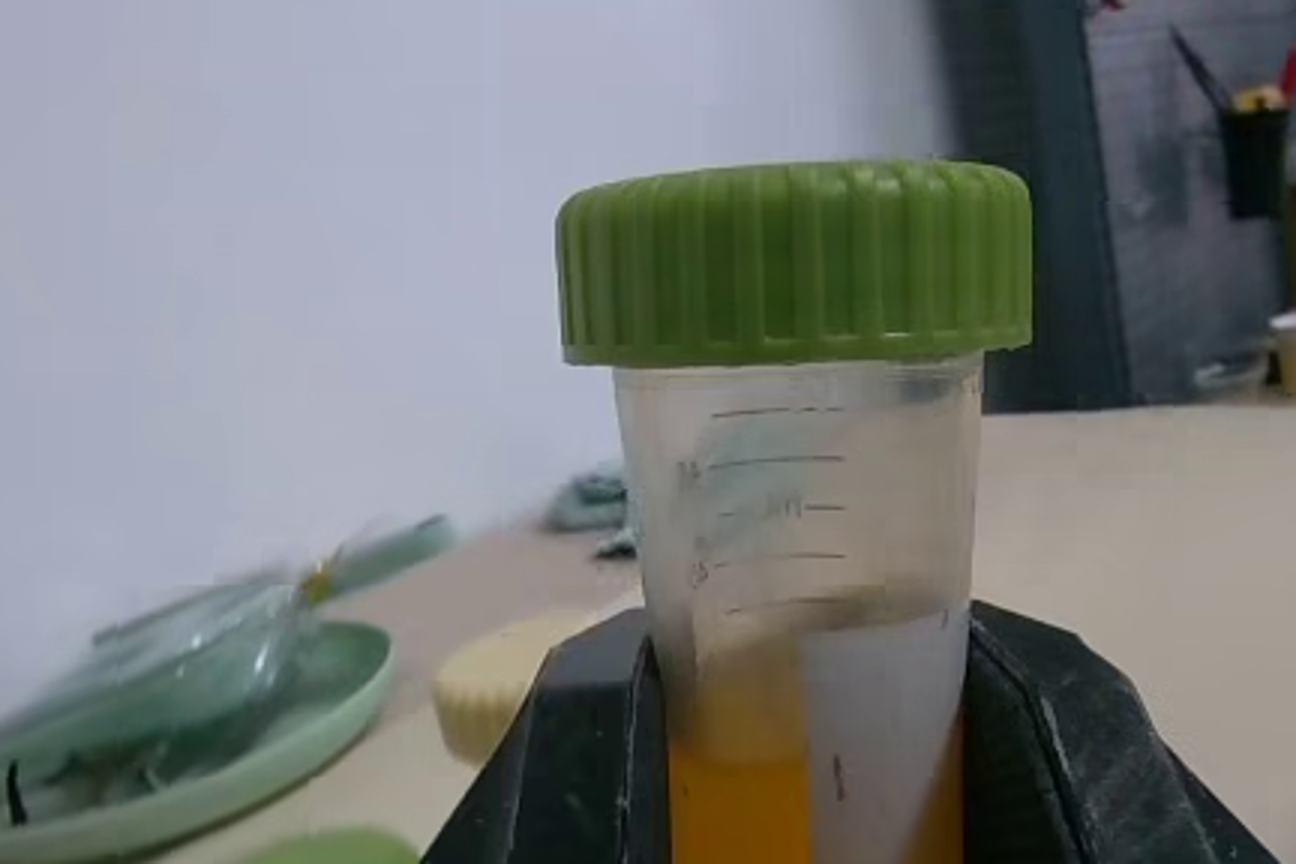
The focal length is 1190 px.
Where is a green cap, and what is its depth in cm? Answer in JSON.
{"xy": [808, 259], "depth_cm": 7.1}
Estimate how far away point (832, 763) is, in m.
0.08
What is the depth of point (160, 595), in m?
0.62
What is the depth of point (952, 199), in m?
0.07
